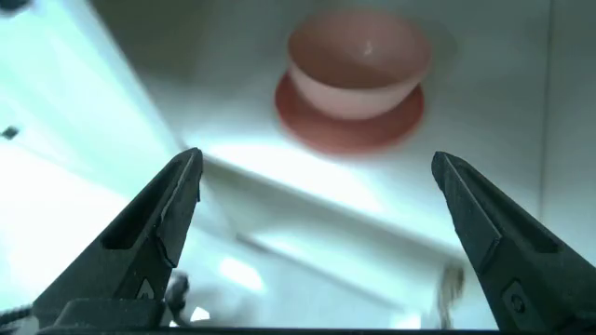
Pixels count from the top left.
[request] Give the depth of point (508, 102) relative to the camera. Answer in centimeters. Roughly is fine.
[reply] 38 cm
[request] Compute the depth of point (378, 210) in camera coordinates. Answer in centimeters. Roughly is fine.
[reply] 30 cm
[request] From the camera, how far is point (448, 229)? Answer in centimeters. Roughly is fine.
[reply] 29 cm
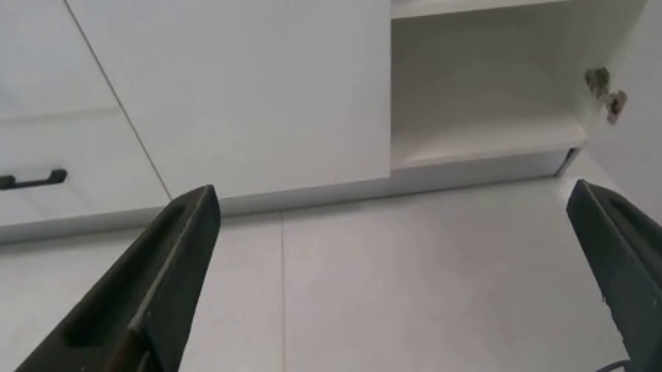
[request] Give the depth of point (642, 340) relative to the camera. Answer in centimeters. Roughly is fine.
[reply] 9 cm
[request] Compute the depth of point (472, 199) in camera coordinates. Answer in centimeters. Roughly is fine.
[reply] 92 cm
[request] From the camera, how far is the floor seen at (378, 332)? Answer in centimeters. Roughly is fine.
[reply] 75 cm
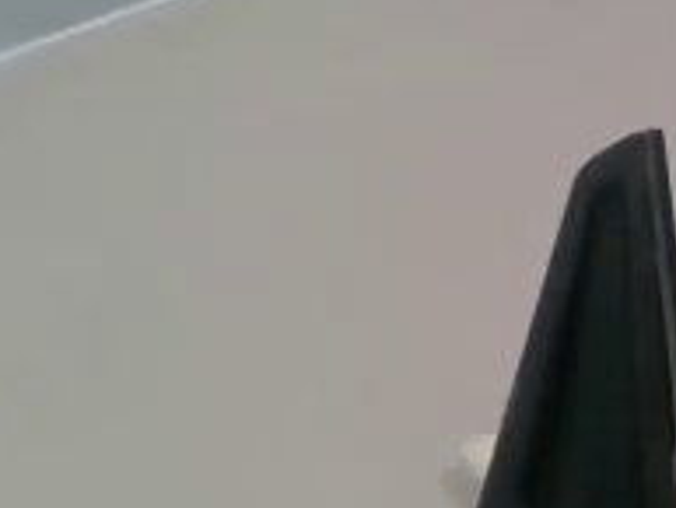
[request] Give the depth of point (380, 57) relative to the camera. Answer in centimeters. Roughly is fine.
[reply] 48 cm
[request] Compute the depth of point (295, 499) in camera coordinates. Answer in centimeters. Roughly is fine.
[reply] 34 cm
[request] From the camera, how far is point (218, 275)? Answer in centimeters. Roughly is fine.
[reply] 41 cm
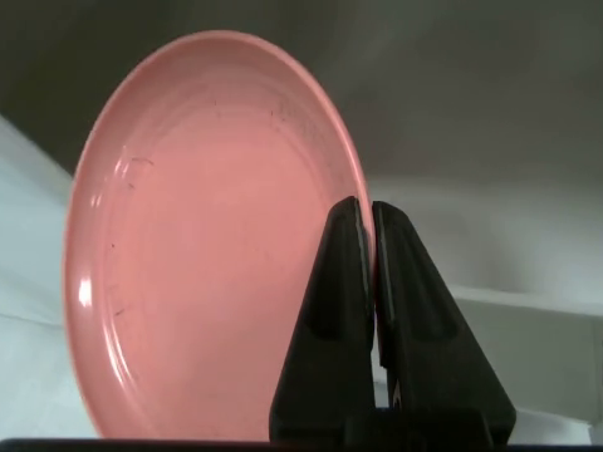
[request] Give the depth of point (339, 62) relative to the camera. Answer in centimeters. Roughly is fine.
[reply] 44 cm
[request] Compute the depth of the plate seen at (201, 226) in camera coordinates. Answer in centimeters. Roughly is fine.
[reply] 19 cm
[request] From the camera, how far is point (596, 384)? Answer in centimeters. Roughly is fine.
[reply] 38 cm
